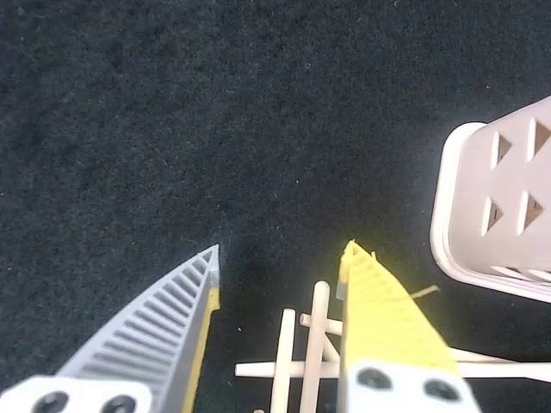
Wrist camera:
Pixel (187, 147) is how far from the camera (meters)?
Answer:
Estimated at 0.155 m.
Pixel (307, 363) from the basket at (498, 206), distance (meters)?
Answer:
I'd say 0.090 m.
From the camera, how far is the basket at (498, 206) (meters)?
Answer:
The camera is 0.140 m from the basket at (498, 206).
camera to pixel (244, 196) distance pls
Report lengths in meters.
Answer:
Roughly 0.156 m from the viewpoint.
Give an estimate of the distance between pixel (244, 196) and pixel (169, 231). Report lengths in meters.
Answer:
Just about 0.032 m.
